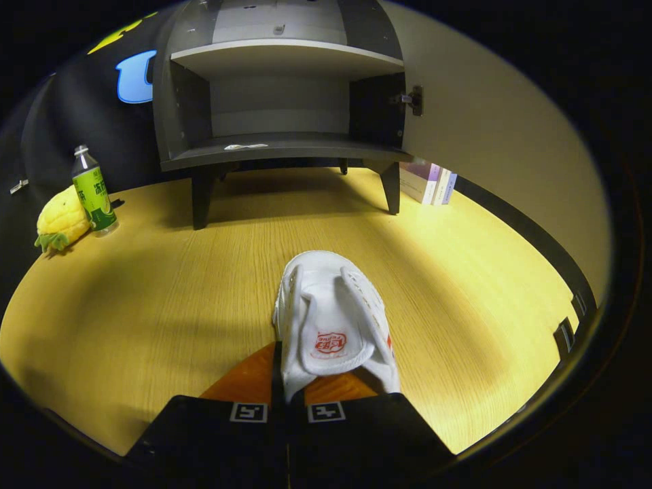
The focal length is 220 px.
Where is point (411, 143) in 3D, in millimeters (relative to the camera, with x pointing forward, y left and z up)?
(266, -126, 160)

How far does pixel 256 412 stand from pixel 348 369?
0.187 ft

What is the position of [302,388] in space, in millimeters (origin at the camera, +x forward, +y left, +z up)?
(85, 8, -79)

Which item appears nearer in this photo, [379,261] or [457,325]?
[457,325]

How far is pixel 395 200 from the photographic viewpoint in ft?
1.160

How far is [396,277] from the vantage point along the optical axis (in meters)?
0.246

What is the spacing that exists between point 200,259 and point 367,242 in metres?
0.218

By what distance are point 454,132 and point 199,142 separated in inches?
15.76

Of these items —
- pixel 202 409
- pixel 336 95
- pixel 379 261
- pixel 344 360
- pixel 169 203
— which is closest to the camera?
pixel 202 409

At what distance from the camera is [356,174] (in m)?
0.572

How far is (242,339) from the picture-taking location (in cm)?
16.0

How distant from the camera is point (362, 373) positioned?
103 mm

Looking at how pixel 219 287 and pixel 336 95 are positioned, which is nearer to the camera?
pixel 219 287

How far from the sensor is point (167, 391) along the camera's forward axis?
0.331ft

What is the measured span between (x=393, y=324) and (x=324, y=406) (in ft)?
0.461

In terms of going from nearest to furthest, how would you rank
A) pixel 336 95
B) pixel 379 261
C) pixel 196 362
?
pixel 196 362
pixel 379 261
pixel 336 95

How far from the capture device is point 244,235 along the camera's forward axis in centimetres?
28.6

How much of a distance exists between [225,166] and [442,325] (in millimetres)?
340

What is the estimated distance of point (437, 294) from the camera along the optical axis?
228 millimetres

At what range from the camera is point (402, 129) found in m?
0.278

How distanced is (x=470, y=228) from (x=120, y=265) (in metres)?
0.604

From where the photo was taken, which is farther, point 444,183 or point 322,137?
point 444,183

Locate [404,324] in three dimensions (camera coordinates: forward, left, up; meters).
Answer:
(0.190, -0.077, -0.084)
